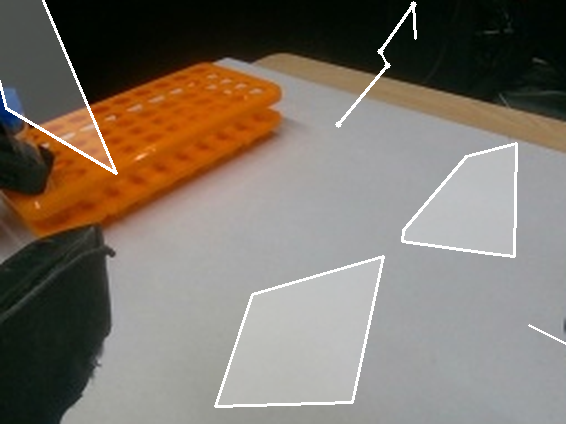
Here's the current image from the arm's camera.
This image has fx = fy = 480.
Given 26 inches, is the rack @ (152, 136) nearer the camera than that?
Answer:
Yes
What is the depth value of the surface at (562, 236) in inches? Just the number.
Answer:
12.4
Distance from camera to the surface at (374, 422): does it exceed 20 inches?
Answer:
No
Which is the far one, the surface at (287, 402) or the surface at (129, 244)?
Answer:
surface at (129, 244)
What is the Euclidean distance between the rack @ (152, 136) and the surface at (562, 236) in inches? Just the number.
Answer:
12.2
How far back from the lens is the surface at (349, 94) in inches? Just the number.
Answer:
20.9
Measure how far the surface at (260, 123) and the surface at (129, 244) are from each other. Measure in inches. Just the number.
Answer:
6.7
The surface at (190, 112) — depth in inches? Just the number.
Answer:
16.4
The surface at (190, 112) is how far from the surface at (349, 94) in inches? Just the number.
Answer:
7.7
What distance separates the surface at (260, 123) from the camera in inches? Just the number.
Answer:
17.8
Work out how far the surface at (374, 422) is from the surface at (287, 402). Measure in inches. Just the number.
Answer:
1.7
